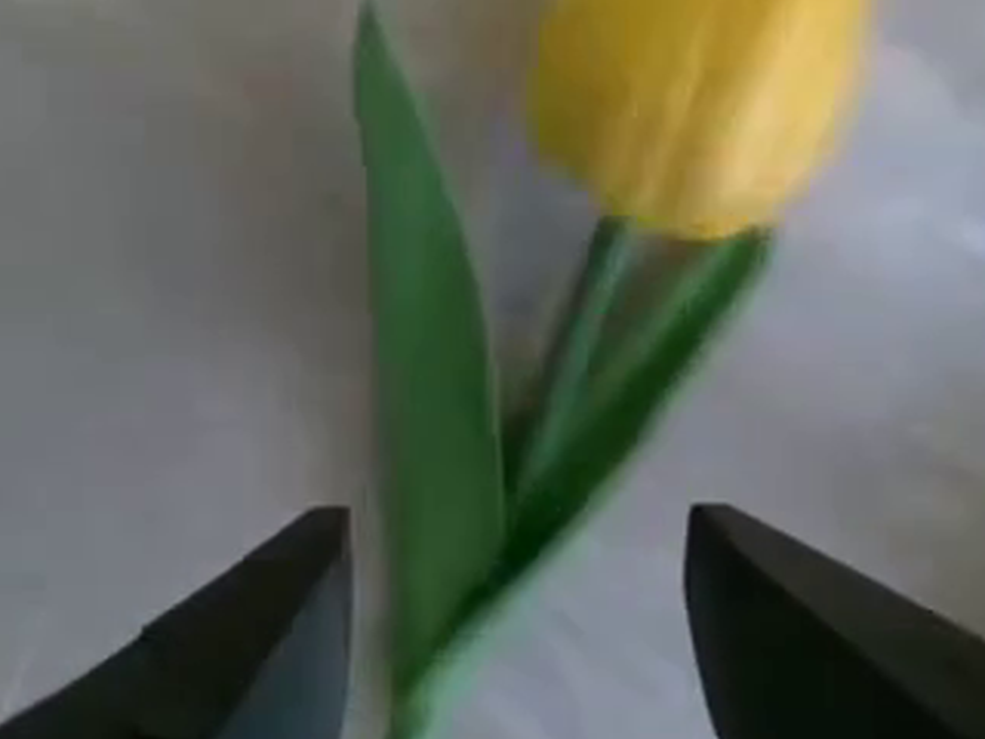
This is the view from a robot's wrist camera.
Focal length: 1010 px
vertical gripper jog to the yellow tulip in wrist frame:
up by 2.1 in
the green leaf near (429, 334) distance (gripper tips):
1.8 in
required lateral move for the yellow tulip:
right
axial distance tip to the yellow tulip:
0.6 in
